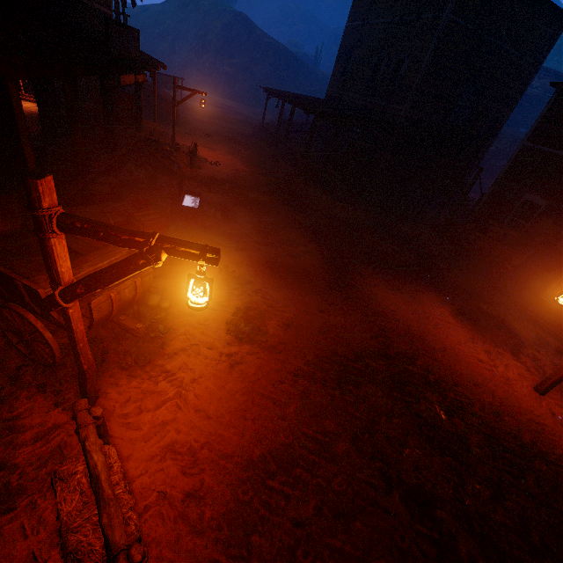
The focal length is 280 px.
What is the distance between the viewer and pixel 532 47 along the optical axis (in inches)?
618

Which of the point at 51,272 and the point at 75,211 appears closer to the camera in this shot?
the point at 51,272

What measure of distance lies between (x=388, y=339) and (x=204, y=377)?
4.65 m

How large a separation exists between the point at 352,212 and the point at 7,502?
14.8 meters

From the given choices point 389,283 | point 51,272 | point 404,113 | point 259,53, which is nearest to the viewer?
point 51,272

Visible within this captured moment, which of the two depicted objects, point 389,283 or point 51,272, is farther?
point 389,283

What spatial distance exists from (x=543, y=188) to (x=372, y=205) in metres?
7.27

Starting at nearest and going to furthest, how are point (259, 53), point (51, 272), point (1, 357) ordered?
point (51, 272) < point (1, 357) < point (259, 53)

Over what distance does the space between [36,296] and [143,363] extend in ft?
6.32

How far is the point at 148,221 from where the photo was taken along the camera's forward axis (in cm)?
679

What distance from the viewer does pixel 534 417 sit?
6.27 metres

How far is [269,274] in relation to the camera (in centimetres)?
816

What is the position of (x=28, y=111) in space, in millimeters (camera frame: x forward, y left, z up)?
(11305, 10157, 6836)

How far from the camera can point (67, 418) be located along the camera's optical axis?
3.97m

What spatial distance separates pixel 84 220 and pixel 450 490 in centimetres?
628

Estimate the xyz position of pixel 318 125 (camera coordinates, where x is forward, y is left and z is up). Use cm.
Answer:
(2427, -315, 1346)

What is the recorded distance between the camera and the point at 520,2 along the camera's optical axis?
1407cm

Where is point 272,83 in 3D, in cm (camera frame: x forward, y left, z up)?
(4997, 164, 3521)

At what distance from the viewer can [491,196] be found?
13391 millimetres

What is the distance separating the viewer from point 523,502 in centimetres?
467

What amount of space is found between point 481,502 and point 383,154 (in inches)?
678

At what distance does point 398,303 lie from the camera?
8.68 meters

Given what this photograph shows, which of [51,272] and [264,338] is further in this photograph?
[264,338]
